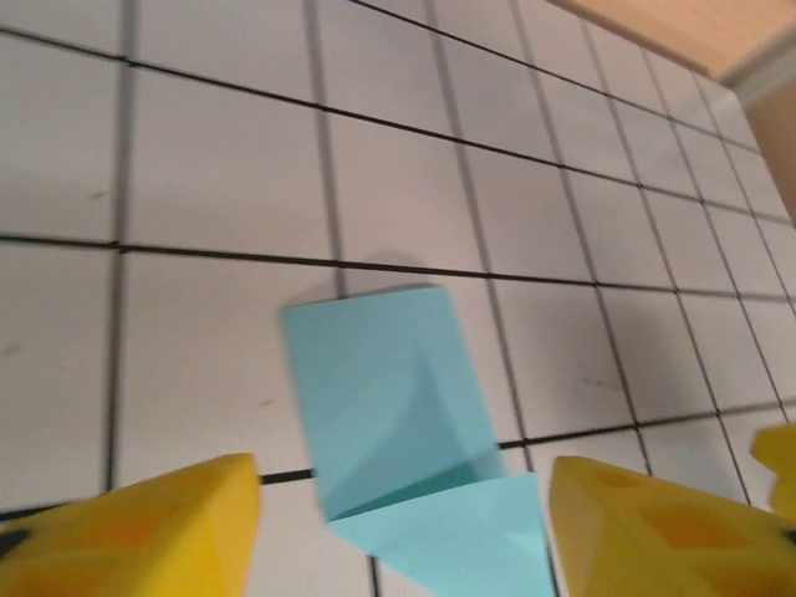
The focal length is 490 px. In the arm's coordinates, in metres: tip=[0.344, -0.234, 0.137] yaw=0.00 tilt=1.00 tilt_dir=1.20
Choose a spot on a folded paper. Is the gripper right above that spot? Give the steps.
Folded paper: pixel (388, 396)
Going straight down, the gripper lands at: (240, 506)
Offset right in the picture ~ 0.065 m
Offset up in the picture ~ 0.053 m
Picture right, in the arm's axes = (cos(yaw), sin(yaw)) = (cos(0.00), sin(0.00)) = (1.000, 0.000)
Picture up, in the arm's axes = (-sin(yaw), cos(yaw)) = (0.000, 1.000)
Move = offset right * picture right + offset up * picture up = 0.065 * (1.000, 0.000) + 0.053 * (0.000, 1.000) = (0.065, 0.053) m
Goal = tip + move = (0.344, -0.234) + (0.065, 0.053) = (0.409, -0.181) m
Length of the move = sqrt(0.065**2 + 0.053**2) = 0.084 m
Lined up (within 0.02 m)? 0.084 >= 0.02, so no
